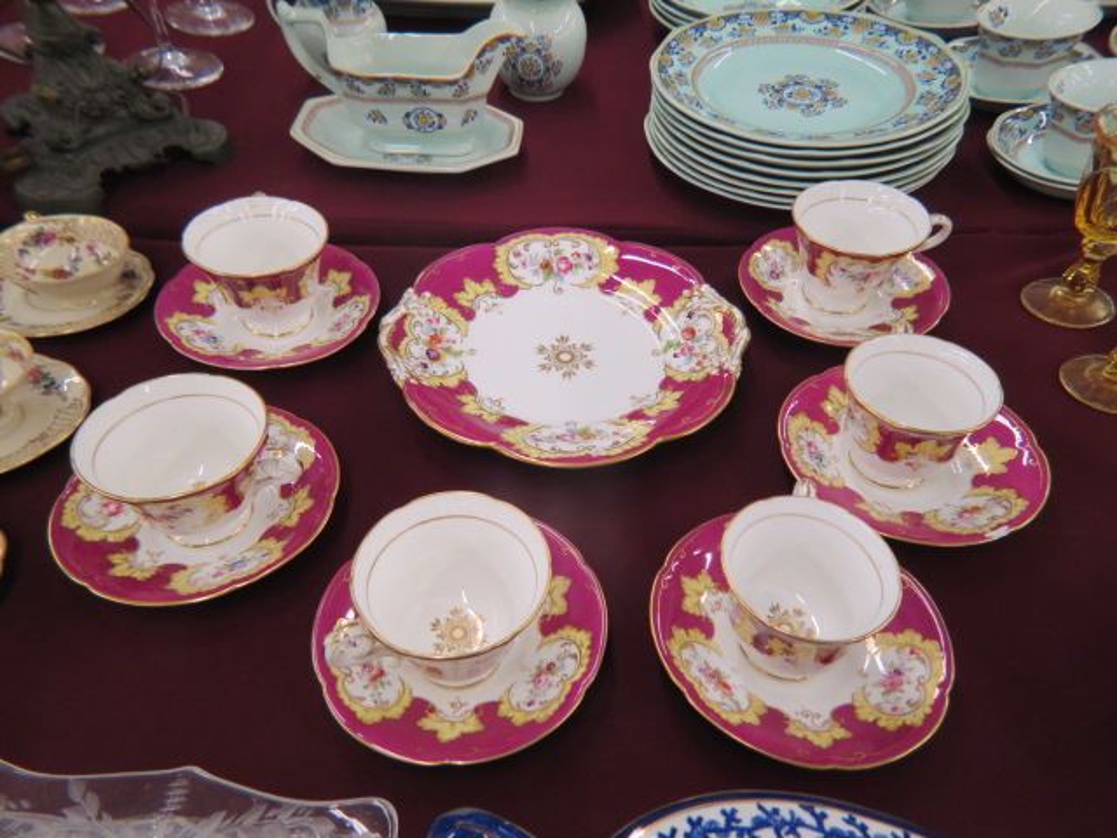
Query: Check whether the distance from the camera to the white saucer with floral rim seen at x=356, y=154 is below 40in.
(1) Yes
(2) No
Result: (1)
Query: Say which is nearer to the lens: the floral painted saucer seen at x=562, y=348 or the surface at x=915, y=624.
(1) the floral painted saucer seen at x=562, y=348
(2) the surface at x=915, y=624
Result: (2)
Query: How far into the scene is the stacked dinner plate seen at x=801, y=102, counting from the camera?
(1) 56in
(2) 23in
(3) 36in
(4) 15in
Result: (3)
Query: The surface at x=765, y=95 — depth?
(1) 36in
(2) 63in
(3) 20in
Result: (1)
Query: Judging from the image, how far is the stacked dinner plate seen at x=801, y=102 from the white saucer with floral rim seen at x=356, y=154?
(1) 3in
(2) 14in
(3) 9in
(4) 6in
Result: (2)
